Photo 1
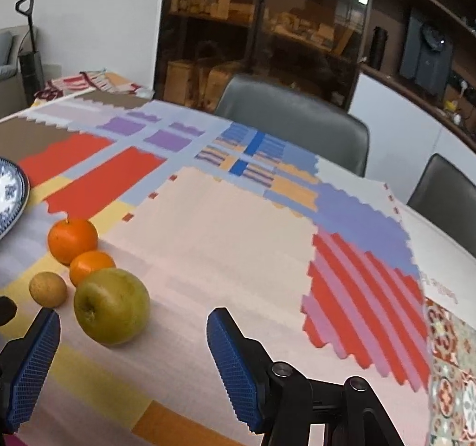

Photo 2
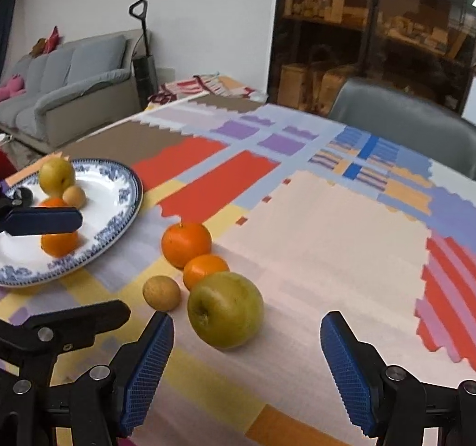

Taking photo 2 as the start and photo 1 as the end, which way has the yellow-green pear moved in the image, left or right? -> Left.
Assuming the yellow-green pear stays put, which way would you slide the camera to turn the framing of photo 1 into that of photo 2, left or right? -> Left.
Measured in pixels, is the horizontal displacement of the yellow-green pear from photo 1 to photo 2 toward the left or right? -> Right.
